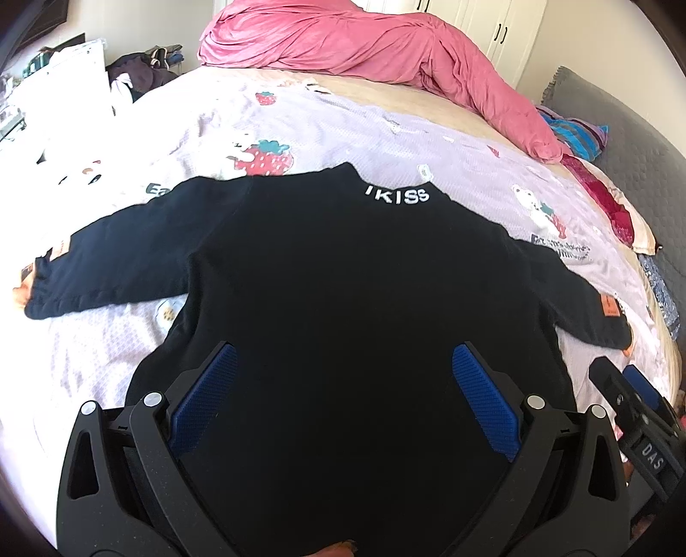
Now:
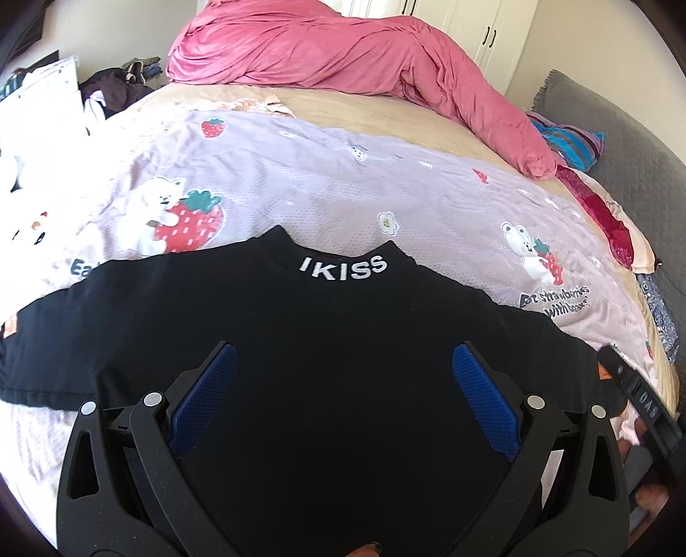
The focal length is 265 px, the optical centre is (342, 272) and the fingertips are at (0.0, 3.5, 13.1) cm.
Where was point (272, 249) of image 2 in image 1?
[344, 176]
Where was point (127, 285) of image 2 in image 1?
[214, 195]
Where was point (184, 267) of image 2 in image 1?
[271, 183]
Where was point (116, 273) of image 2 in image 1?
[204, 186]
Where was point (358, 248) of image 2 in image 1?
[405, 186]
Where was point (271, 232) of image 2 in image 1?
[341, 166]
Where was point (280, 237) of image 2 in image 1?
[349, 169]
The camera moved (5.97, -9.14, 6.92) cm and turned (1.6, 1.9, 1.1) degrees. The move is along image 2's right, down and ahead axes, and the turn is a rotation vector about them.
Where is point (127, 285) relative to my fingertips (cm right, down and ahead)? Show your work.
Same point in image 1: (214, 195)
Lens distortion: too large to triangulate
Depth by eye: about 19.7 cm
Right of the camera: about -21.3 cm
Down from the camera: about 1.3 cm
From the fingertips = (right, down, depth) - fingertips = (-21.3, 1.3, 19.7) - (0.0, 3.5, 13.1) = (-21.3, -2.2, 6.6) cm
Is that point where the fingertips would close? no
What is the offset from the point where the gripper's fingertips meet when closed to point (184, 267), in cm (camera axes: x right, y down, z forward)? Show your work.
Same point in image 1: (271, 183)
Lens distortion: too large to triangulate
Depth by eye: about 22.8 cm
Right of the camera: about -15.6 cm
Down from the camera: about -0.5 cm
From the fingertips = (right, down, depth) - fingertips = (-15.6, -0.5, 22.8) - (0.0, 3.5, 13.1) = (-15.6, -4.0, 9.7) cm
Is that point where the fingertips would close? no
